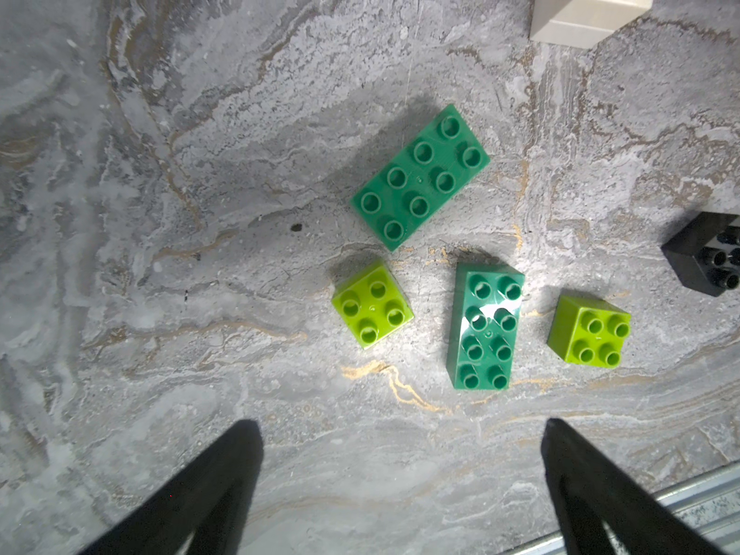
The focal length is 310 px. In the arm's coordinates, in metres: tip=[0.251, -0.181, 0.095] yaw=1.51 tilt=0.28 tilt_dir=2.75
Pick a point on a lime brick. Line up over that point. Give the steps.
Lime brick: at (370, 303)
Spot straight below the gripper: (389, 329)
Gap right in the picture ≈ -0.010 m
Gap up in the picture ≈ 0.021 m
Picture right, in the arm's axes = (cos(yaw), sin(yaw)) = (cos(1.51), sin(1.51)) = (0.061, 0.998)
Picture up, in the arm's axes = (-sin(yaw), cos(yaw)) = (-0.998, 0.061)
Move = gap right × picture right + gap up × picture up = -0.010 × (0.061, 0.998) + 0.021 × (-0.998, 0.061) = (-0.022, -0.009) m
Target = tip + move = (0.251, -0.181) + (-0.022, -0.009) = (0.229, -0.190) m
Length of the move = √((-0.022)² + (-0.009)²) = 0.024 m
Lined up to begin with (within 0.02 m)? 0.024 ≥ 0.02, so no
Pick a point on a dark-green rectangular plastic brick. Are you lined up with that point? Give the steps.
Dark-green rectangular plastic brick: at (441, 160)
Spot straight below the gripper: (389, 329)
Gap right in the picture ≈ 0.023 m
Gap up in the picture ≈ 0.085 m
Picture right, in the arm's axes = (cos(yaw), sin(yaw)) = (cos(1.51), sin(1.51)) = (0.061, 0.998)
Picture up, in the arm's axes = (-sin(yaw), cos(yaw)) = (-0.998, 0.061)
Move = gap right × picture right + gap up × picture up = 0.023 × (0.061, 0.998) + 0.085 × (-0.998, 0.061) = (-0.083, 0.028) m
Target = tip + move = (0.251, -0.181) + (-0.083, 0.028) = (0.168, -0.153) m
Length of the move = √((-0.083)² + 0.028²) = 0.088 m
Lined up (within 0.02 m)? 0.088 ≥ 0.02, so no
